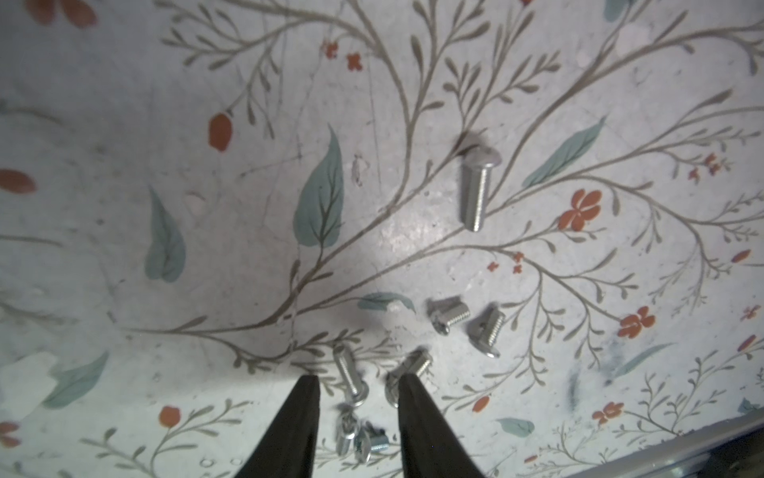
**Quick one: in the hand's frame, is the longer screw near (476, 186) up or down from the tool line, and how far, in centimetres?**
up: 6.4 cm

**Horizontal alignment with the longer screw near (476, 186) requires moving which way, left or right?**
right

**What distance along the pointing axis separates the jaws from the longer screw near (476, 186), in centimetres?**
roughly 1.8 cm

